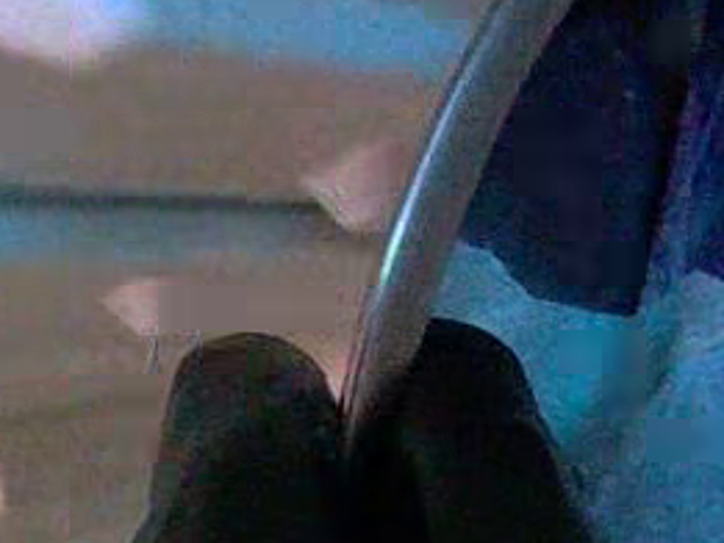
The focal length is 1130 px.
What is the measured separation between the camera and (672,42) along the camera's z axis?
0.119 metres

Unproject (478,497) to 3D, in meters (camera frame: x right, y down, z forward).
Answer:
(0.007, 0.014, 0.069)

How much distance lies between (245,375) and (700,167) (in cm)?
6.1

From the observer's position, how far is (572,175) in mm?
116

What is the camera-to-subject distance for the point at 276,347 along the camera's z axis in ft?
0.279

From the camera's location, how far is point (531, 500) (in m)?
0.069

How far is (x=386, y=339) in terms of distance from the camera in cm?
8.4

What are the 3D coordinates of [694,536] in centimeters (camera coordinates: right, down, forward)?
(3.2, 2.6, 11.3)

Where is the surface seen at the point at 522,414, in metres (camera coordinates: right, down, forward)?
(0.011, 0.010, 0.078)

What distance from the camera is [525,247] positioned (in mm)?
115

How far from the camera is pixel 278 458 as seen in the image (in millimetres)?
71

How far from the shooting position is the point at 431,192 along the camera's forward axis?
3.33 inches

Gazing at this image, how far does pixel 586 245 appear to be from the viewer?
0.118m
